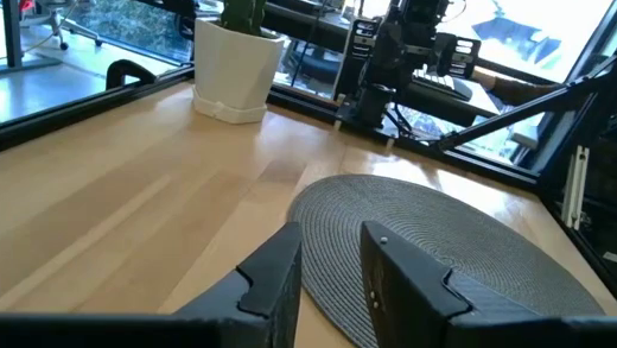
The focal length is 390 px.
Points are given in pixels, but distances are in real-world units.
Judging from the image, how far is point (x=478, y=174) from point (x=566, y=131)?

Close to 16.5 centimeters.

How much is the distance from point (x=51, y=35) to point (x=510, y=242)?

I get 262.9 centimeters.

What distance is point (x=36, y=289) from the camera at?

Roughly 26.3 centimeters from the viewpoint.

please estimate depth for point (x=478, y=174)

Maybe 77.5 centimeters.

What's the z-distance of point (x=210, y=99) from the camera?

61.0 centimeters.

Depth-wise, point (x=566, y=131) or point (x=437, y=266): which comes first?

I'd say point (x=437, y=266).

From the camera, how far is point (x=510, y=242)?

The depth is 53.8 centimeters.

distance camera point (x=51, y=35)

About 221.4 centimeters from the camera.

